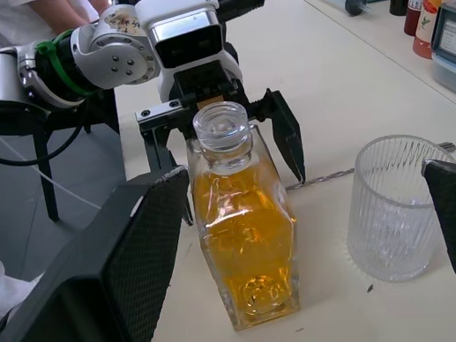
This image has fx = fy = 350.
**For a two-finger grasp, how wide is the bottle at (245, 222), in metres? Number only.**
0.050

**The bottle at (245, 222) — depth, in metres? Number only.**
0.179

